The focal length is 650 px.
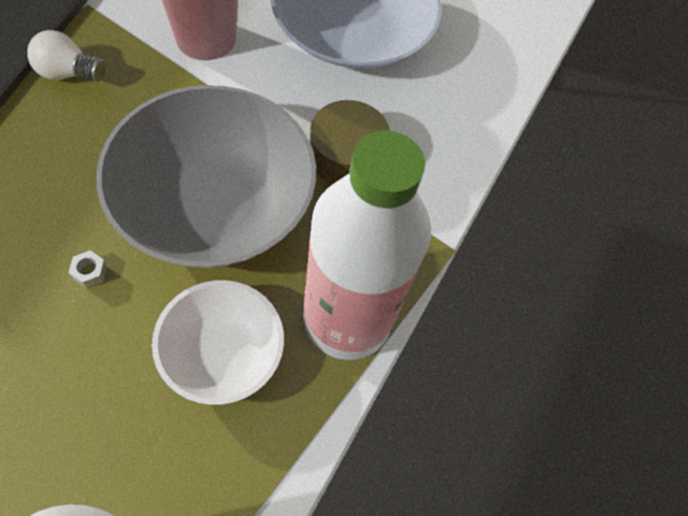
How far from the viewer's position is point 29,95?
475 mm

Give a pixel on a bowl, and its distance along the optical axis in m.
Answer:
(205, 175), 0.452 m

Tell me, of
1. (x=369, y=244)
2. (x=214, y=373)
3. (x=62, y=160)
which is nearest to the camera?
(x=369, y=244)

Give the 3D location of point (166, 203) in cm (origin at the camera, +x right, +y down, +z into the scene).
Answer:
(-12.2, -3.7, 43.9)

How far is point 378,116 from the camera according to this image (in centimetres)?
45.9

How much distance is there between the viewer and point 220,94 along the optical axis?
0.443 m

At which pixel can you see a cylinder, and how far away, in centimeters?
(341, 135), 44.9 centimeters

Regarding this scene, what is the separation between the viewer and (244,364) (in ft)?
1.293

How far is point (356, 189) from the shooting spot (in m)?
0.268

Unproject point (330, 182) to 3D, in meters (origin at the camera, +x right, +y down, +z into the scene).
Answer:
(-0.010, -0.054, 0.462)

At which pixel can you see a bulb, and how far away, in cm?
(62, 58), 45.9 cm

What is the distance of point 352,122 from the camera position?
455 mm

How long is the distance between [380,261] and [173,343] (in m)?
0.162

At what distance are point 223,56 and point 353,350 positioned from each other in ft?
0.872

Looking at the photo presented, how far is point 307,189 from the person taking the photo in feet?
1.354

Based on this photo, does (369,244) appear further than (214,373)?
No

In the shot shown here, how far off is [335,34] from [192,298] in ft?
0.846

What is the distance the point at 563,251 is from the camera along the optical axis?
1.419m

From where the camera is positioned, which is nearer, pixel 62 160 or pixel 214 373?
pixel 214 373

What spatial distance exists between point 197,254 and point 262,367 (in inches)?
3.43
